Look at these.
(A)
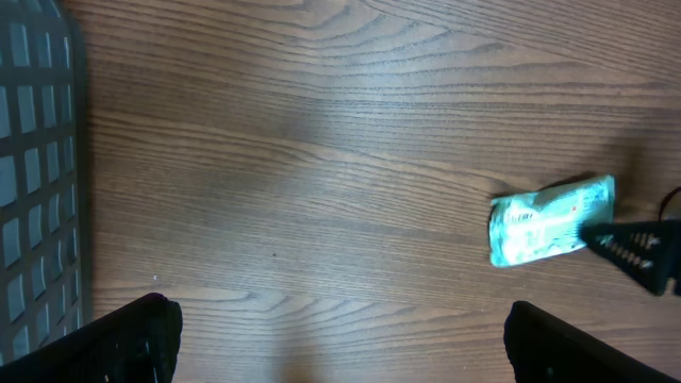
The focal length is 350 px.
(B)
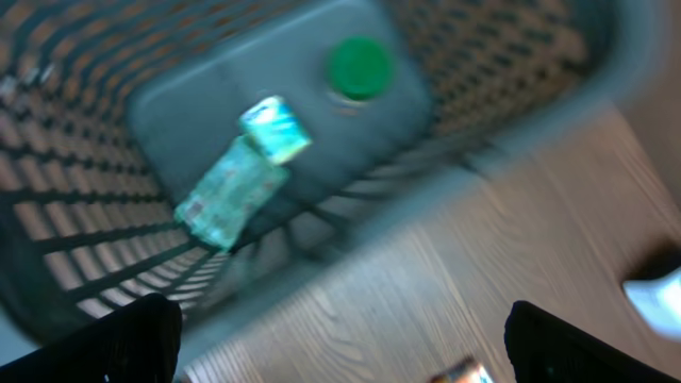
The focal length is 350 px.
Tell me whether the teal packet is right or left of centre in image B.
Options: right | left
left
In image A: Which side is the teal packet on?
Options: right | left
right
